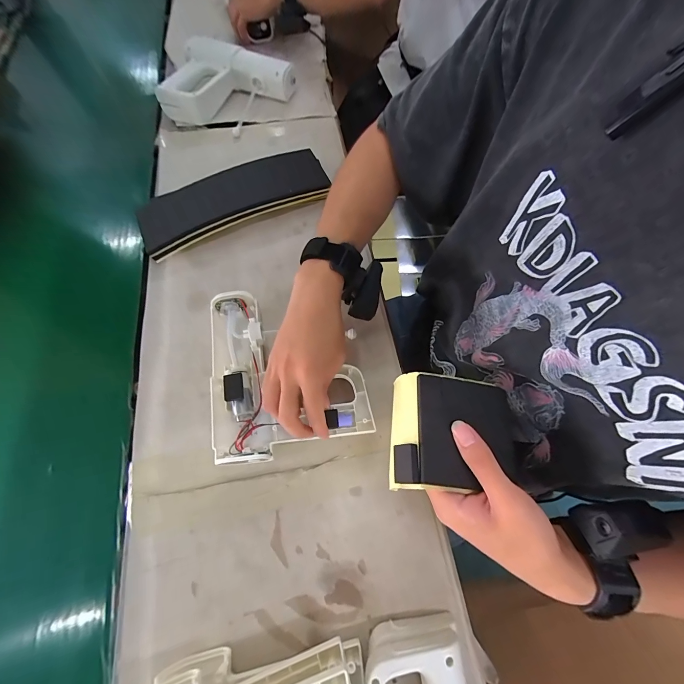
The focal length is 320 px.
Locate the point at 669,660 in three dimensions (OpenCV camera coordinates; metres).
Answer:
(0.380, 0.370, 0.369)

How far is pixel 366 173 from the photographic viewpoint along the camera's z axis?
14.20 inches

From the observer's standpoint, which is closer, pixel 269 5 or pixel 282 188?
pixel 282 188

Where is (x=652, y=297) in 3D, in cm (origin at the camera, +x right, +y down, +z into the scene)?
(17.9, -2.6, 18.3)

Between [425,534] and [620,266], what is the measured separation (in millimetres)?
306

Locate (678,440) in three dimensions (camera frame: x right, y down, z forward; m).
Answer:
(0.202, 0.059, 0.191)

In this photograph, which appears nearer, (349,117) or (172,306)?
(172,306)

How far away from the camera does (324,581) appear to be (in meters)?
0.328

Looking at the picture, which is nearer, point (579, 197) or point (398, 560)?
point (579, 197)

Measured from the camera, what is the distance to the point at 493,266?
32.1 cm

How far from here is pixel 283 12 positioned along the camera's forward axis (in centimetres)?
63.0

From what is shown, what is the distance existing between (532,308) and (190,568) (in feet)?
1.397

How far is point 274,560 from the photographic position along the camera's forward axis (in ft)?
1.099

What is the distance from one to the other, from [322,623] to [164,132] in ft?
2.533

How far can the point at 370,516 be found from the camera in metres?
0.350

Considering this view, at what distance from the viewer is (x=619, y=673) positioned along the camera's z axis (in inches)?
14.63

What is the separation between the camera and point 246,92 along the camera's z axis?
62.9 centimetres

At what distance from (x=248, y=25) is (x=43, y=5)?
722mm

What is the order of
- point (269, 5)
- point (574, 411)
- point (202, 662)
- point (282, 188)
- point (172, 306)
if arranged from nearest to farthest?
point (574, 411), point (202, 662), point (172, 306), point (282, 188), point (269, 5)

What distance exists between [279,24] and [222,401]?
30.59 inches

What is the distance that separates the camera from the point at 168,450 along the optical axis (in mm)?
381

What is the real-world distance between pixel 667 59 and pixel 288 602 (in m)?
0.488

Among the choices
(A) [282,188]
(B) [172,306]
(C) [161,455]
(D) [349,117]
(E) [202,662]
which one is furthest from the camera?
(D) [349,117]
